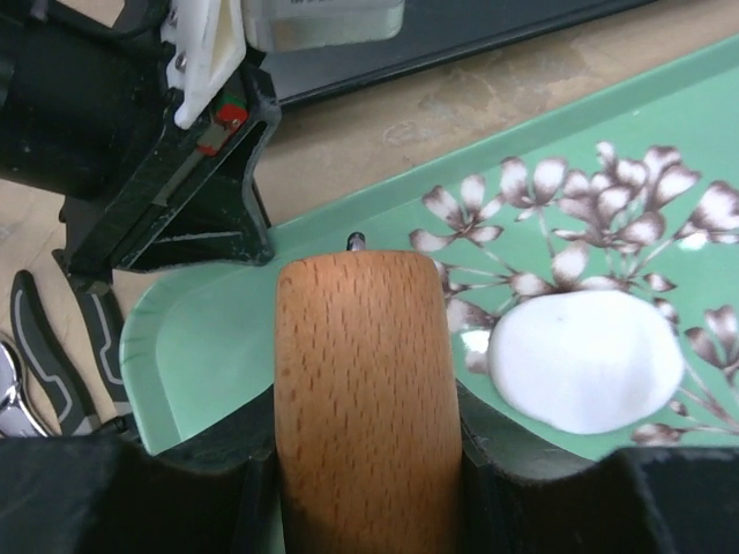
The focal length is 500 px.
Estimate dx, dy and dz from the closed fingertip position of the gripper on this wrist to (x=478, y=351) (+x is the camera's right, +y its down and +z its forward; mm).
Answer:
(55, 10, 106)

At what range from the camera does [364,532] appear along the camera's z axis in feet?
0.242

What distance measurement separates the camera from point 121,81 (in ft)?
0.489

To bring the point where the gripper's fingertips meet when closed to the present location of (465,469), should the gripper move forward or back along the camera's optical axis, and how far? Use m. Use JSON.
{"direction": "back", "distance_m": 0.065}

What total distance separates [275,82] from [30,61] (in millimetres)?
164

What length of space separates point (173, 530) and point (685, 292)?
0.268m

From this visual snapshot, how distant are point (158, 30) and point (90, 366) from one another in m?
0.196

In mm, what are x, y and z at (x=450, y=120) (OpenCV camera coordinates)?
(44, -85, 274)

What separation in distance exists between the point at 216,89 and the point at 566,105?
19.3cm

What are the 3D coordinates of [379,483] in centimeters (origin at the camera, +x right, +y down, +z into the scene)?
(0.2, 3.1, 7.6)

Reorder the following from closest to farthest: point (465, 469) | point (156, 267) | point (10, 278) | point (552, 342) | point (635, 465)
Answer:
1. point (635, 465)
2. point (465, 469)
3. point (156, 267)
4. point (552, 342)
5. point (10, 278)

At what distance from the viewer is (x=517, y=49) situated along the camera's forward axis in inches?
10.81

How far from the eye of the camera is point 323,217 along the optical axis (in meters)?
0.265

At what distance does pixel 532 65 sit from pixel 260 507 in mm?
272

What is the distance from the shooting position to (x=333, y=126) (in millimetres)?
281

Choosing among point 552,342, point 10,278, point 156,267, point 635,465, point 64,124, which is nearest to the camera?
point 635,465

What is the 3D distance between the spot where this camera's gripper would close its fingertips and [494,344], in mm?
121

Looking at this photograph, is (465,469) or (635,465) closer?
(635,465)

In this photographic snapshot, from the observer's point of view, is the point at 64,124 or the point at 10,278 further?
the point at 10,278

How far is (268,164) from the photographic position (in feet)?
0.927

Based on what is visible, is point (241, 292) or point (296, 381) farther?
point (241, 292)

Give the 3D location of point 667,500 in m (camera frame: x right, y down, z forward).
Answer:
(0.020, 0.015, 0.032)

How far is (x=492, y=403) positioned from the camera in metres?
0.249

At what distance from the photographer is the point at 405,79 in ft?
0.919

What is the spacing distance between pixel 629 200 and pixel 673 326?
0.067m

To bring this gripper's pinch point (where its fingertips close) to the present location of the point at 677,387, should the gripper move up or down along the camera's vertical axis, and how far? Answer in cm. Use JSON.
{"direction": "down", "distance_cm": 2.6}

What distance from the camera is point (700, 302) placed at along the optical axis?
0.247m
